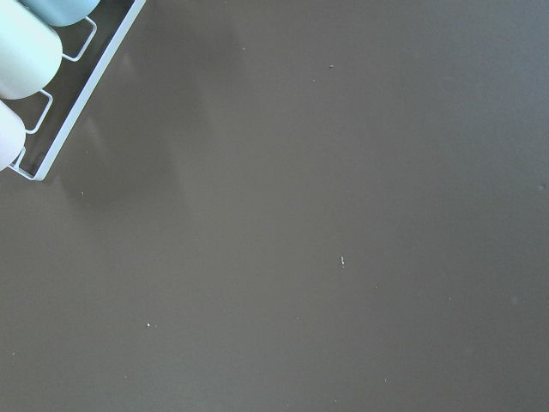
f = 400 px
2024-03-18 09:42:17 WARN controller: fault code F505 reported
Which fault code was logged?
F505
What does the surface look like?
It's a plain, dark grey-brown surface with a few small specks.
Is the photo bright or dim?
Somewhat dim
What's the camera depth reading for the cup rack located at (x=51, y=103)? Give it in cm. A rough figure will do.
41 centimeters
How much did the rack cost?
I can't tell its price from the photo.
If you measured straight from the cup rack located at (x=51, y=103) to the point at (x=275, y=343) with a ruler, what would you get? Give it in cm. A rough figure will do.
34 centimeters
